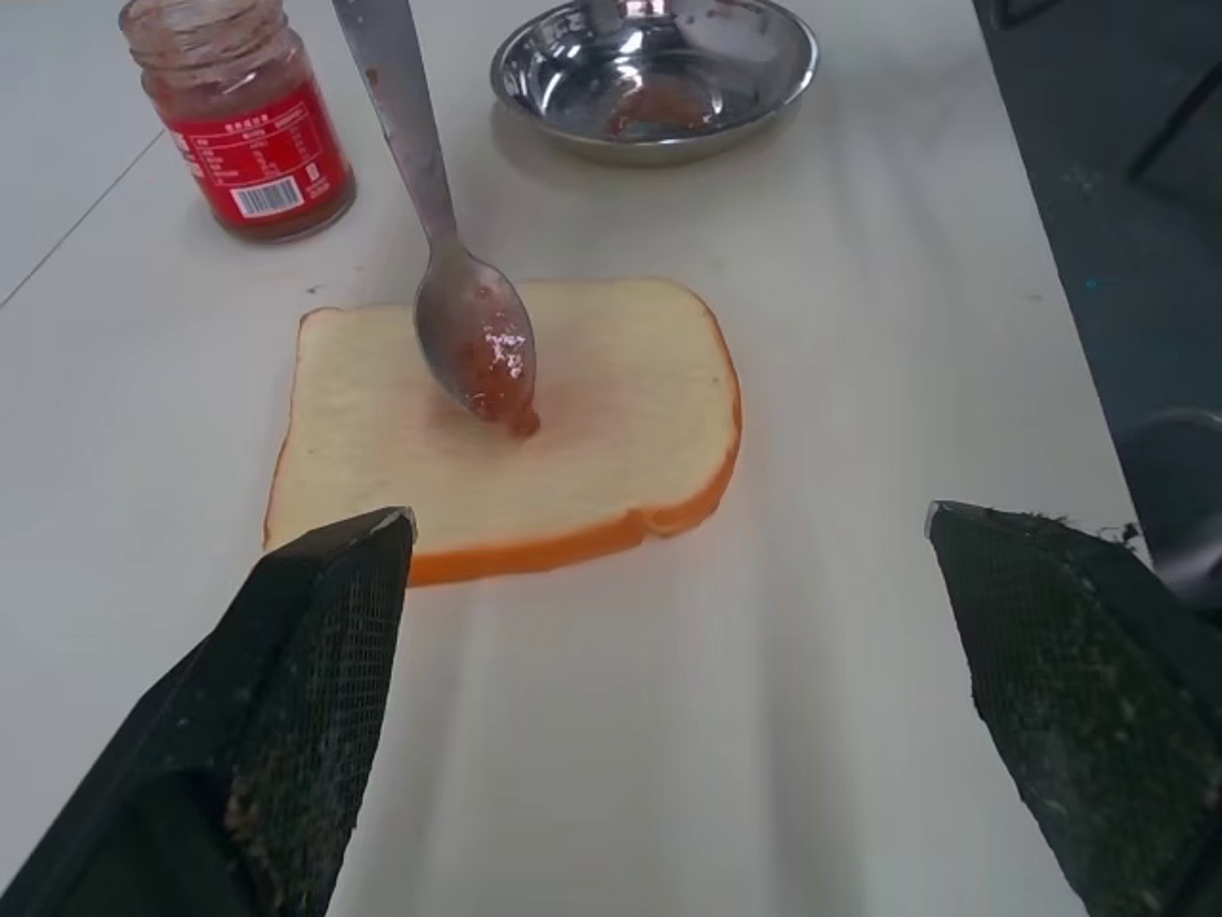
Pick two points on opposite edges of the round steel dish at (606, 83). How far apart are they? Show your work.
Real size ≈ 13.2 cm
Edges: (493, 83), (808, 83)
Size in the image = 808 − 493 = 315 px
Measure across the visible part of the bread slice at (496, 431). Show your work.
Real size ≈ 13.1 cm
Edges: (280, 458), (739, 401)
Size in the image = √((739 − 280)² + (458 − 401)²) = 463 px
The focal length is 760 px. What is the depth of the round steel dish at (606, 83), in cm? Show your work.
Distance from the camera = focal length × real size ÷ size in the image = 760 × 13.2 ÷ 315 = 31.8 cm
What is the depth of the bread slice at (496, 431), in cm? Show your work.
Distance from the camera = focal length × real size ÷ size in the image = 760 × 13.1 ÷ 463 = 21.5 cm
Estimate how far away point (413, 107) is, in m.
0.150
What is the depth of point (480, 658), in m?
0.181
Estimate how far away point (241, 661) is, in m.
0.063
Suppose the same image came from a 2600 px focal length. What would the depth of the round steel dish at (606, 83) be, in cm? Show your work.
Distance from the camera = focal length × real size ÷ size in the image = 2600 × 13.2 ÷ 315 = 109.0 cm
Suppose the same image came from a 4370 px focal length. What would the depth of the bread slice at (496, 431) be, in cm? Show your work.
Distance from the camera = focal length × real size ÷ size in the image = 4370 × 13.1 ÷ 463 = 123.6 cm
